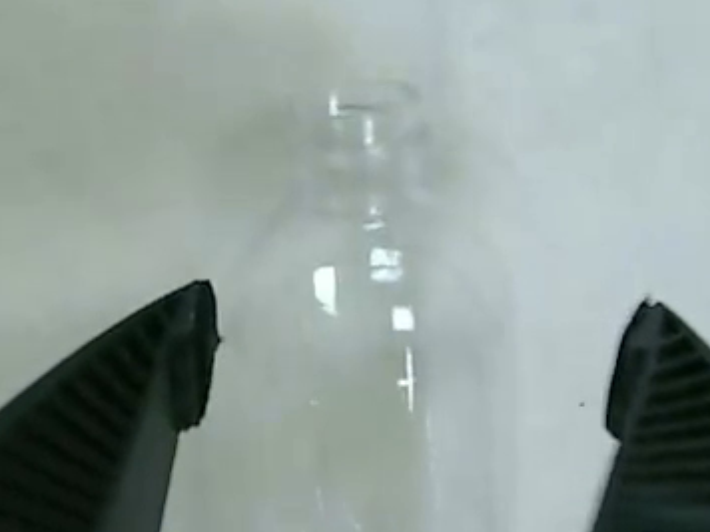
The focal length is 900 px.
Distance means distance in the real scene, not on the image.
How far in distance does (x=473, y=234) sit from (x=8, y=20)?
0.084 metres

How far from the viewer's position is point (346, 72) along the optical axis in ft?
0.466

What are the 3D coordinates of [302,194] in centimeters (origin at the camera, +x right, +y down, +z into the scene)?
(-0.9, -1.2, 14.9)

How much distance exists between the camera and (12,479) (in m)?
0.092

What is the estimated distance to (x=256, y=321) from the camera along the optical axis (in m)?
0.159

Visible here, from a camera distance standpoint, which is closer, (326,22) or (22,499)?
(22,499)

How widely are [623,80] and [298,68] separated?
0.174ft

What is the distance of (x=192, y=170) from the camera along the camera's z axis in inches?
5.68

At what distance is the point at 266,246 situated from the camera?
0.500 ft

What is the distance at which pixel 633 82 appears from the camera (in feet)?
0.498

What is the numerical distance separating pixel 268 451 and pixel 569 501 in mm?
60

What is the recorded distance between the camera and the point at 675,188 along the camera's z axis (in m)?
0.162

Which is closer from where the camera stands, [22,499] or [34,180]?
[22,499]

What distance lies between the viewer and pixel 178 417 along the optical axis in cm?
12.0

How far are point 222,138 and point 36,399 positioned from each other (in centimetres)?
5.6

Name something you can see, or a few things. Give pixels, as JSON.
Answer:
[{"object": "uncapped bottle", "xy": [381, 371]}]

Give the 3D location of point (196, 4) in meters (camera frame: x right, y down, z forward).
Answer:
(-0.024, -0.040, 0.133)
